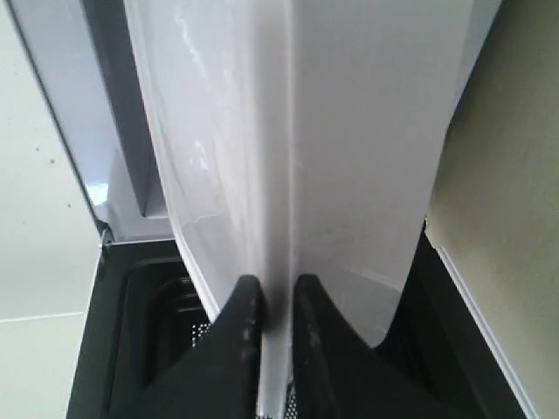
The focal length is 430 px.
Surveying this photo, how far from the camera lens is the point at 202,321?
0.090 m

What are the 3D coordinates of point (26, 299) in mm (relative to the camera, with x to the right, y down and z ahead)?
(-493, 214, 851)

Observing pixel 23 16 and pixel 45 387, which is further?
pixel 45 387

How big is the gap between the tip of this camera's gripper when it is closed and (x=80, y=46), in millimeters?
165

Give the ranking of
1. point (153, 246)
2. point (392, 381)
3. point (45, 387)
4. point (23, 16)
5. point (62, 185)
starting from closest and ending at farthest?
point (392, 381) < point (23, 16) < point (153, 246) < point (62, 185) < point (45, 387)

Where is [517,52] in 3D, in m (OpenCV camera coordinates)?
(0.140, -0.081, 0.254)

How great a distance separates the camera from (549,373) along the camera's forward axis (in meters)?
0.241

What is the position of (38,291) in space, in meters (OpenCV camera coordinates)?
(-0.461, 0.194, 0.837)

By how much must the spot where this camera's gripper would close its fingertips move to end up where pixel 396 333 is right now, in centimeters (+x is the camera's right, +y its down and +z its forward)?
(8.2, 6.6, 17.6)

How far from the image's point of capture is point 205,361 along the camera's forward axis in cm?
7.5

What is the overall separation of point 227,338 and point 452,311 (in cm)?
24.4

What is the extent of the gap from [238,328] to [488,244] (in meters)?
0.254

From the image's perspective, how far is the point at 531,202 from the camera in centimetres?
24.9

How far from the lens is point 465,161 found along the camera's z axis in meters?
0.316

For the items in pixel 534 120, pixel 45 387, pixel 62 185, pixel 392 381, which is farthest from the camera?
pixel 45 387

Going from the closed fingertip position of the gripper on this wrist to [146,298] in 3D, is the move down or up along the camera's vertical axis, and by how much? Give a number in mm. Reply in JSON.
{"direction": "down", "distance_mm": 39}

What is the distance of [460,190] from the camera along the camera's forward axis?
12.84 inches

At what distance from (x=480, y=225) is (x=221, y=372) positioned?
0.901ft

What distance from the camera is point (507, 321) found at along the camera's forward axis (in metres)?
0.277

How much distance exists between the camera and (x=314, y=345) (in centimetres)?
8.5

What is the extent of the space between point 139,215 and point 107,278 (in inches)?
1.83

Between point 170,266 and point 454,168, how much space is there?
22.4 cm

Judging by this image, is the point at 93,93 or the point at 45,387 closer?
the point at 93,93

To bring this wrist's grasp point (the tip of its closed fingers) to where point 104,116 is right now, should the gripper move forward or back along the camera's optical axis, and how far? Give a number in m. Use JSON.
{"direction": "forward", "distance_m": 0.122}

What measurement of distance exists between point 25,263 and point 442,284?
73.9 cm

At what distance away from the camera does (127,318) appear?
27.8cm

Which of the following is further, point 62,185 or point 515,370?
point 62,185
